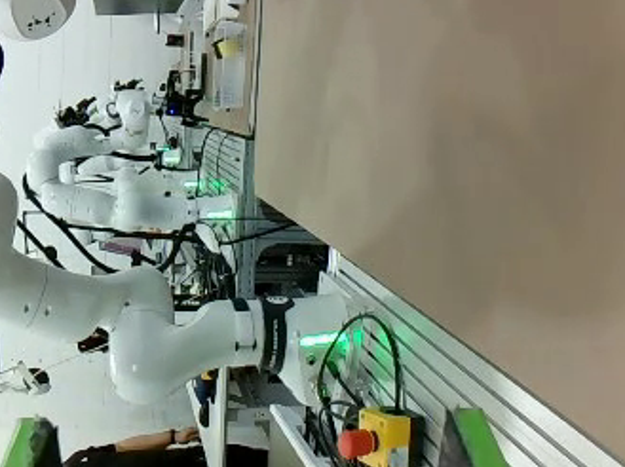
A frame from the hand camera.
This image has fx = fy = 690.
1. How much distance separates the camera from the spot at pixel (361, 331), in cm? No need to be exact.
Around 107 cm.
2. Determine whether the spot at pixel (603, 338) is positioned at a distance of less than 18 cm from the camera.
no
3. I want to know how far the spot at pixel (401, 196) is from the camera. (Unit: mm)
Roughly 636 mm.
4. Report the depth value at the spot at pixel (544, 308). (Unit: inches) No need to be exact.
16 in or so.
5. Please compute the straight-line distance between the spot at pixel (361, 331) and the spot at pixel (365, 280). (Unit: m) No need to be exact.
roughly 0.08 m
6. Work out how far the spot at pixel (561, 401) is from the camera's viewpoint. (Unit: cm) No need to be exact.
It's 39 cm away.
